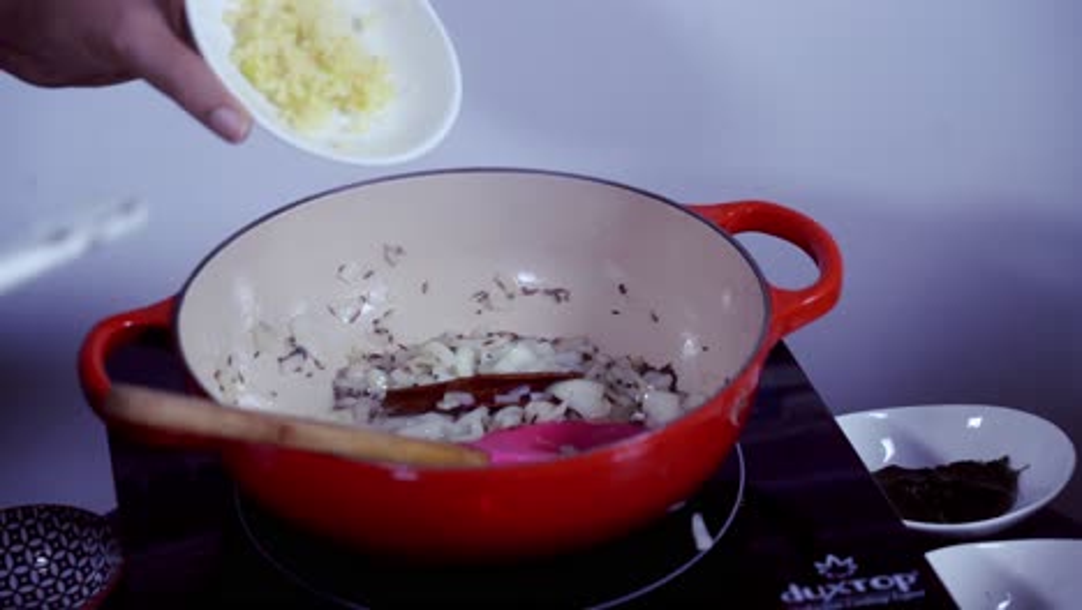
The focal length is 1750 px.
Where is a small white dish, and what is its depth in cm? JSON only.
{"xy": [967, 444], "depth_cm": 90.2}
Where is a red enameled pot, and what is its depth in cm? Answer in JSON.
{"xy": [433, 287], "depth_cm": 86.3}
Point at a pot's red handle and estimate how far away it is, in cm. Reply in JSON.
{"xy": [803, 239], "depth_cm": 77.4}
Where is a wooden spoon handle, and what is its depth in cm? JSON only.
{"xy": [273, 430], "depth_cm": 63.8}
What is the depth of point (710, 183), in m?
1.015
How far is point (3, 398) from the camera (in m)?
1.017
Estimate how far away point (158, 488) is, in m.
0.752
